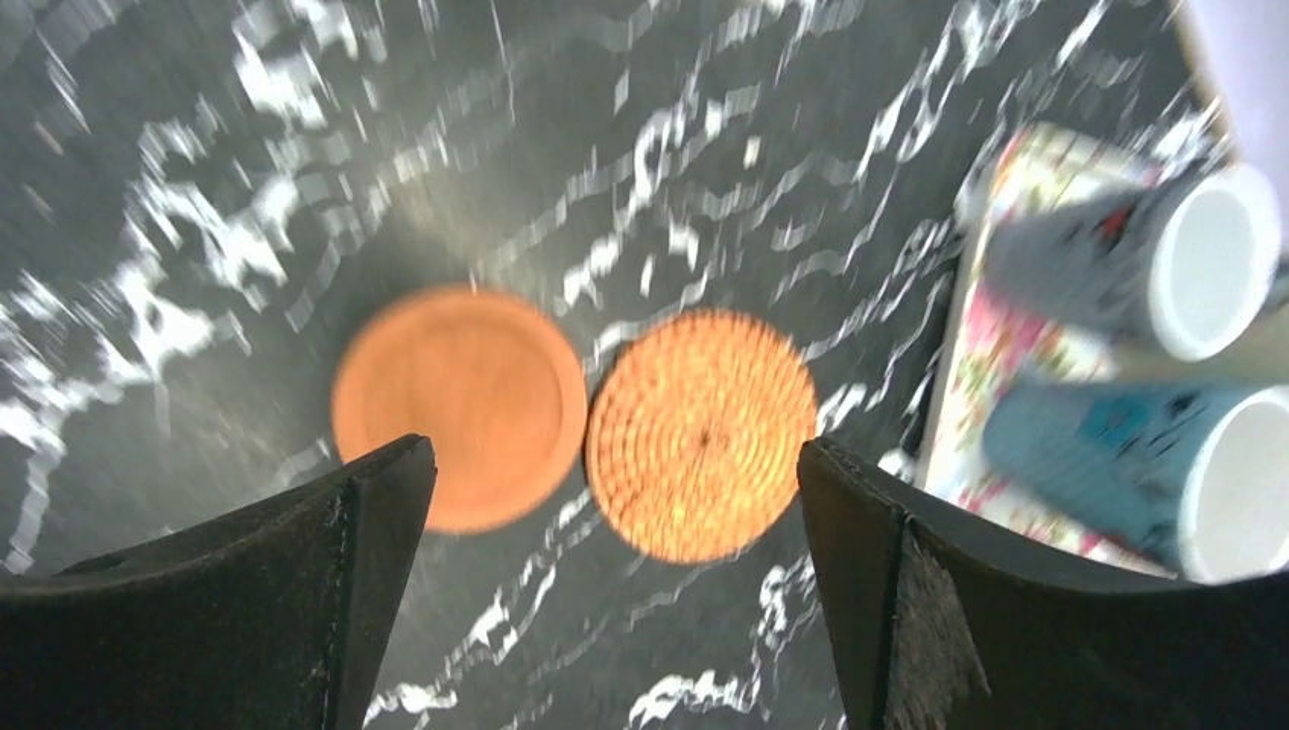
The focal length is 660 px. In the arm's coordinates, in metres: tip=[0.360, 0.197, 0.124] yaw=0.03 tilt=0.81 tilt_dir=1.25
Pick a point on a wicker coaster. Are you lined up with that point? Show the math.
Wicker coaster: at (704, 403)
Going straight down, the gripper lands at: (524, 386)
Gap right in the picture: about 0.076 m
Gap up in the picture: about -0.012 m
Picture right, in the arm's axes = (cos(yaw), sin(yaw)) = (cos(0.03), sin(0.03)) = (1.000, 0.030)
Picture up, in the arm's axes = (-sin(yaw), cos(yaw)) = (-0.030, 1.000)
Move = gap right * picture right + gap up * picture up = 0.076 * (1.000, 0.030) + (-0.012) * (-0.030, 1.000) = (0.076, -0.010) m
Goal = tip + move = (0.360, 0.197) + (0.076, -0.010) = (0.436, 0.187) m
Length of the move = sqrt(0.076^2 + (-0.010)^2) = 0.077 m
Lined up (within 0.02 m)? 0.077 >= 0.02, so no
